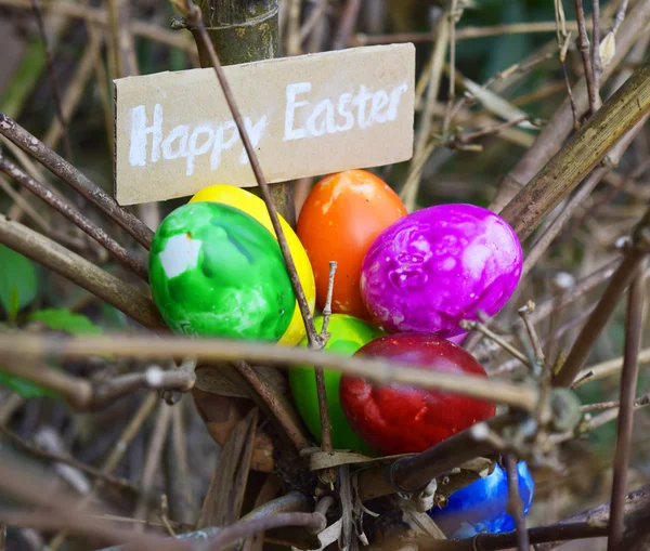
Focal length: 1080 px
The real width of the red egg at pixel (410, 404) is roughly 4.0 cm.
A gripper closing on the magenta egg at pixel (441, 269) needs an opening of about 4.6 cm.
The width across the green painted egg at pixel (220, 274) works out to 4.6 cm.
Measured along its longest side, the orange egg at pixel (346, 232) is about 5.5 cm.
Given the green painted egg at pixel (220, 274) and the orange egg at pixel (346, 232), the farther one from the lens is the orange egg.
